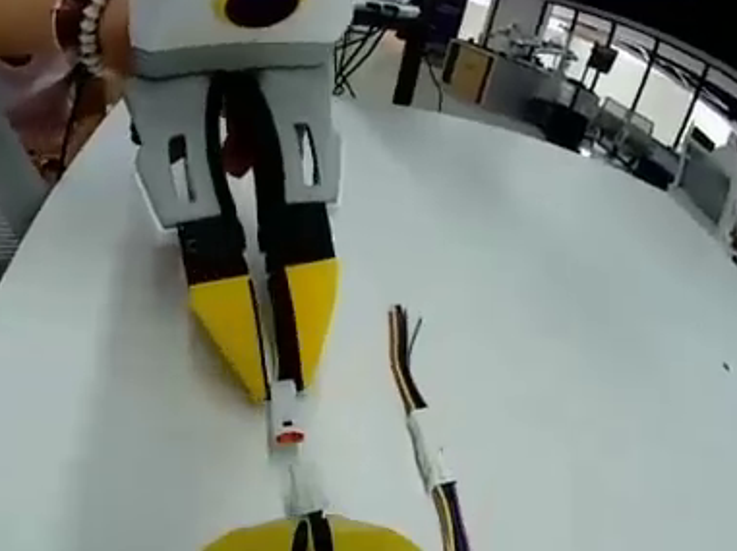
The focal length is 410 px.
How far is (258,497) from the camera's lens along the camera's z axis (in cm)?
12.6

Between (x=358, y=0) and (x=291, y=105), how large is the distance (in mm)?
441

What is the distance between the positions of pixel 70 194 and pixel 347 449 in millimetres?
274

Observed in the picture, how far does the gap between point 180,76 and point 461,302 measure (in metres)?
0.189

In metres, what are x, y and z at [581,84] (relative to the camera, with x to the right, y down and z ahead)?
(2.584, -2.345, 4.030)

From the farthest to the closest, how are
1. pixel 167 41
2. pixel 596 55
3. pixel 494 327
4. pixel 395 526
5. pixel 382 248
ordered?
1. pixel 596 55
2. pixel 382 248
3. pixel 494 327
4. pixel 395 526
5. pixel 167 41

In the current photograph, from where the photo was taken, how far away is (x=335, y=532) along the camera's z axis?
0.089 metres

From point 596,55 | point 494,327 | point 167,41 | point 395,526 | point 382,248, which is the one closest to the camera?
point 167,41

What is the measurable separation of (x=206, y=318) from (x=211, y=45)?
96 millimetres

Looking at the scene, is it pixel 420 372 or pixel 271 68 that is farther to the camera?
pixel 420 372

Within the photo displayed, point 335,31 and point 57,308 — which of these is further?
point 57,308

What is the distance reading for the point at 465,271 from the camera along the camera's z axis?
0.268m

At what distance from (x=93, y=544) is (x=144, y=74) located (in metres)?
0.170

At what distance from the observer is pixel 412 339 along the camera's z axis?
20.6cm

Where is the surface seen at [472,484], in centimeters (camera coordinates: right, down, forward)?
(4.6, 8.4, 15.0)

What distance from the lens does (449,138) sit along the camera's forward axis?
51.4cm

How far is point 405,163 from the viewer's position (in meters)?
0.394

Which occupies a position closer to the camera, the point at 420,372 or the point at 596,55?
the point at 420,372

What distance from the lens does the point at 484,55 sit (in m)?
4.021

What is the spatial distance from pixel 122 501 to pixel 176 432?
0.117ft

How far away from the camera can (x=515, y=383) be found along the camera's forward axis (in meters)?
0.201

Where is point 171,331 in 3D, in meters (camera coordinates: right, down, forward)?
(-0.091, 0.024, 0.174)

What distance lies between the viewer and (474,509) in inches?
5.56
